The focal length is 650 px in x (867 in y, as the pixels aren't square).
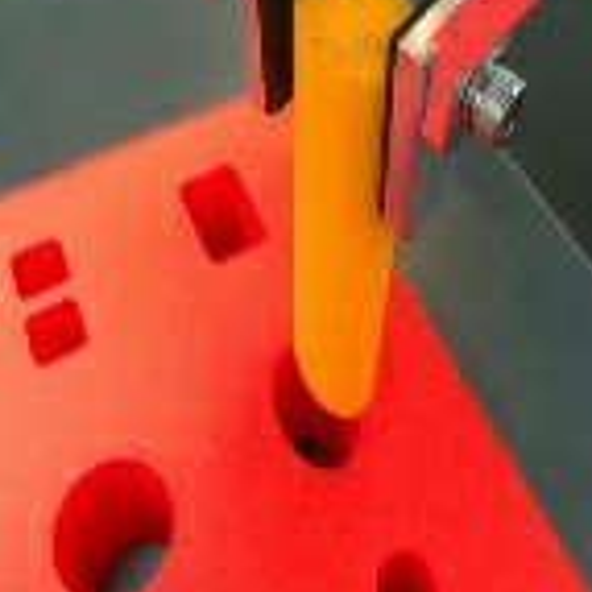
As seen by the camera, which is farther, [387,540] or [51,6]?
[51,6]

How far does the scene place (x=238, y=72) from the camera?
14.78 inches

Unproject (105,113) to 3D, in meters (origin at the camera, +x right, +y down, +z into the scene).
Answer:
(-0.105, -0.076, 0.359)

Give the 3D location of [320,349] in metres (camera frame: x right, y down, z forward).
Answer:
(0.007, 0.011, 0.179)

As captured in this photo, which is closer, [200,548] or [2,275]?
[200,548]

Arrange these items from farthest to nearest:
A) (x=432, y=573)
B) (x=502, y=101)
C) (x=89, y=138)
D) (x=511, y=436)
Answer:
(x=89, y=138), (x=511, y=436), (x=432, y=573), (x=502, y=101)

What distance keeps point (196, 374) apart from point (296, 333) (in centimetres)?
4.7

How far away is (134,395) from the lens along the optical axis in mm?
218

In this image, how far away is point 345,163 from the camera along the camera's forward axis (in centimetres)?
13.5

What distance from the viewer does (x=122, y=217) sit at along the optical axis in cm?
25.5

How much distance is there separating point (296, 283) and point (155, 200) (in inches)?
4.07

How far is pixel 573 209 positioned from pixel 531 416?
9.0 centimetres

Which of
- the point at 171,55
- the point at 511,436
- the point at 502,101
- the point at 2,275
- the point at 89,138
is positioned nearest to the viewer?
the point at 502,101

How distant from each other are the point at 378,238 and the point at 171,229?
122mm

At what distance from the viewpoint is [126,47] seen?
38.7 cm

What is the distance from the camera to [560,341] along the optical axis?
28.7cm

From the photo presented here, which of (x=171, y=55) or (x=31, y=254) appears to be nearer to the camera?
(x=31, y=254)

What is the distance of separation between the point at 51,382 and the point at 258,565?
0.085 meters

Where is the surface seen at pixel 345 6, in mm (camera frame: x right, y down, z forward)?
(10, -43, 127)

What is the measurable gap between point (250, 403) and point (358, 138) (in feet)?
0.340

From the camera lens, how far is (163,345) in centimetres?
22.7

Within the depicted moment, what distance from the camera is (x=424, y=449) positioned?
8.21 inches

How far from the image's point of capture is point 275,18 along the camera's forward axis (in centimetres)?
13.9
